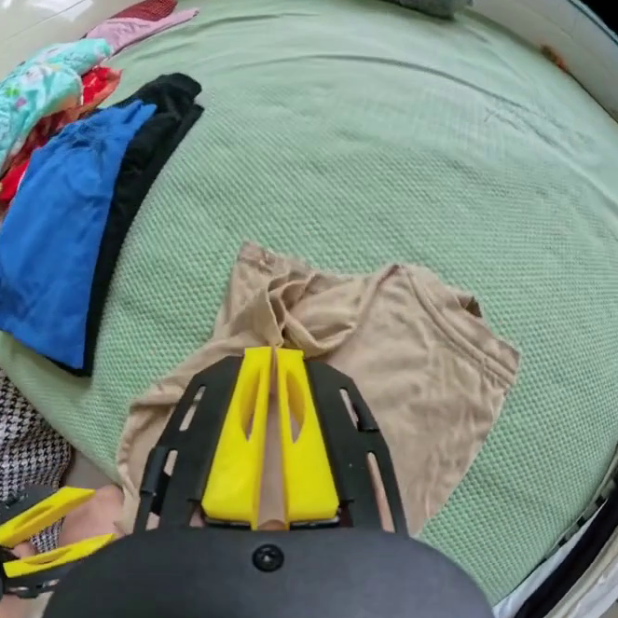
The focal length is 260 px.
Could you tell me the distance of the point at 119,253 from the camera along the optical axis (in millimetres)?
235

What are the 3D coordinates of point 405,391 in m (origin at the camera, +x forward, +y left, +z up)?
(0.179, -0.072, -0.057)

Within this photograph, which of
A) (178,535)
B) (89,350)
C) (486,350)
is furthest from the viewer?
(89,350)

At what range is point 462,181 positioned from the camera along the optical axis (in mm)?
234

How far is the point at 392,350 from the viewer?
0.189 metres

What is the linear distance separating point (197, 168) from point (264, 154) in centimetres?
7.3

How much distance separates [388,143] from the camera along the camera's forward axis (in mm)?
244

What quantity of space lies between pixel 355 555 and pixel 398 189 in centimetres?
26.6

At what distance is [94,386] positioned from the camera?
0.724ft

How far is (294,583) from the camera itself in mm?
31

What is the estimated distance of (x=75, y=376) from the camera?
0.215 m

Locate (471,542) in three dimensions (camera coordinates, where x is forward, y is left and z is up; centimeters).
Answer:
(15.3, -16.7, -20.8)

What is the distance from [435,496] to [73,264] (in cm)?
39.3

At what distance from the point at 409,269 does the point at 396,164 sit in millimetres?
116

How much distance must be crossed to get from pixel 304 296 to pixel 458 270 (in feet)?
0.457

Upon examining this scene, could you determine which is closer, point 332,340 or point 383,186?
point 332,340

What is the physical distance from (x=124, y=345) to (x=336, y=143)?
0.301 meters

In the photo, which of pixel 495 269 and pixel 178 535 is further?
pixel 495 269

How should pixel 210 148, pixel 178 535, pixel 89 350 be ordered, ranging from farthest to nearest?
pixel 210 148 > pixel 89 350 > pixel 178 535

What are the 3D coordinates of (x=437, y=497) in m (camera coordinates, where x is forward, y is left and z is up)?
(0.155, -0.107, -0.140)

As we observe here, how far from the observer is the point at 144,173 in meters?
0.223

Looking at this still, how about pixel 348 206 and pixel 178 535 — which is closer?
pixel 178 535

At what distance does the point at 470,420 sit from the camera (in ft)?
0.545
